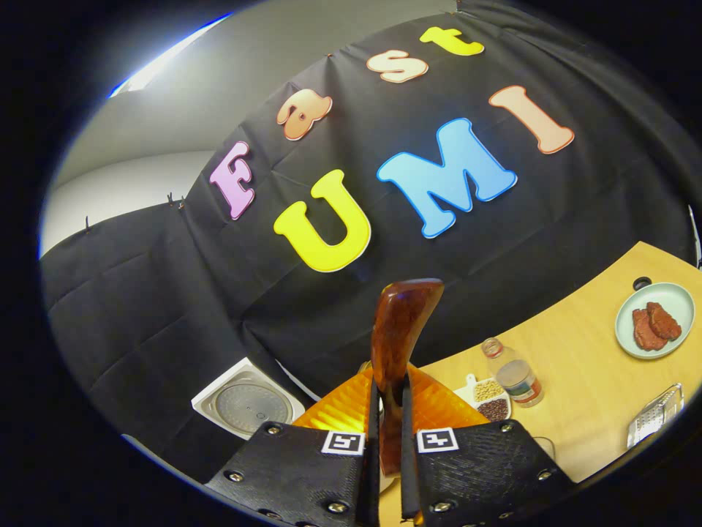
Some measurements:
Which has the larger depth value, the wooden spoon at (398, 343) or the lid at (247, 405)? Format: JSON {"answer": "lid"}
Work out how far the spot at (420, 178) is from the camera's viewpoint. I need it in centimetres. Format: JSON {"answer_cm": 64}
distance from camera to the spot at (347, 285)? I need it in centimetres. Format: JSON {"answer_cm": 83}
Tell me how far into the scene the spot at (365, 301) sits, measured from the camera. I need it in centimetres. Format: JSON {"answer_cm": 82}
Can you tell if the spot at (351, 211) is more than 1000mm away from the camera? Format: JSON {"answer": false}
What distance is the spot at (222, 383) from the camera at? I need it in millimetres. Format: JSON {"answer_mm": 414}
